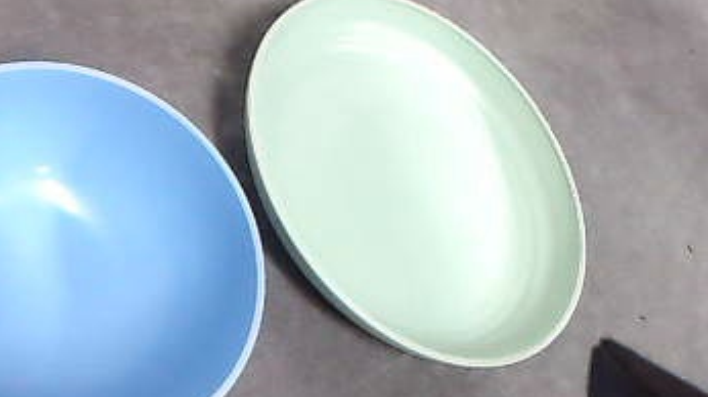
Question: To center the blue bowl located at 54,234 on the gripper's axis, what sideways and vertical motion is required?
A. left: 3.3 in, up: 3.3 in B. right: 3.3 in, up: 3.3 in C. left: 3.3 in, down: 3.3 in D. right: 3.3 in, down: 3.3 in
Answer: C. left: 3.3 in, down: 3.3 in

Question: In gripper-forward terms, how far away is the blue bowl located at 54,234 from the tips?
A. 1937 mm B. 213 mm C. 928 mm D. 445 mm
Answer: B. 213 mm

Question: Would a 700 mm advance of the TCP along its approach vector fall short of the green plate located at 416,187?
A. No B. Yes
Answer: A. No

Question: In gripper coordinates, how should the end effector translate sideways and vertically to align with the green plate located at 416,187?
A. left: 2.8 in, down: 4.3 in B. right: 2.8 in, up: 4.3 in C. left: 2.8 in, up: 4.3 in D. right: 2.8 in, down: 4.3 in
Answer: D. right: 2.8 in, down: 4.3 in

